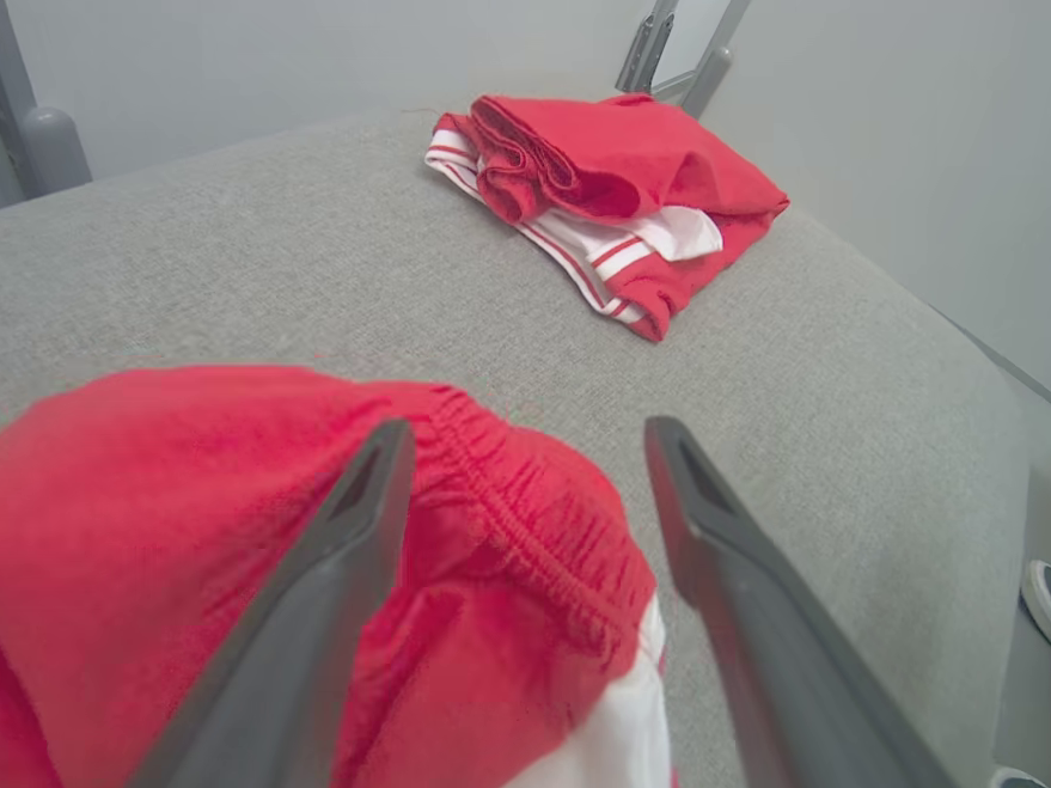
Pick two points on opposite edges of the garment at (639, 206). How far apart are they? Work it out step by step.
Physical size ~ 14.8 cm
Opposite edges: (516, 99), (717, 275)
Apparent size = sqrt((717 - 516)**2 + (275 - 99)**2) = 267 px
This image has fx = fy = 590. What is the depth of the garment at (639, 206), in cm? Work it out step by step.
Depth = focal length * physical size / apparent size = 590 * 14.8 / 267 = 32.7 cm
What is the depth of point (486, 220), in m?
0.322
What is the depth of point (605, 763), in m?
0.112
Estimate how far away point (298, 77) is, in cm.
62.2
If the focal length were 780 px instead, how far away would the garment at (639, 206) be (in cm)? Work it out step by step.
Depth = focal length * physical size / apparent size = 780 * 14.8 / 267 = 43.2 cm
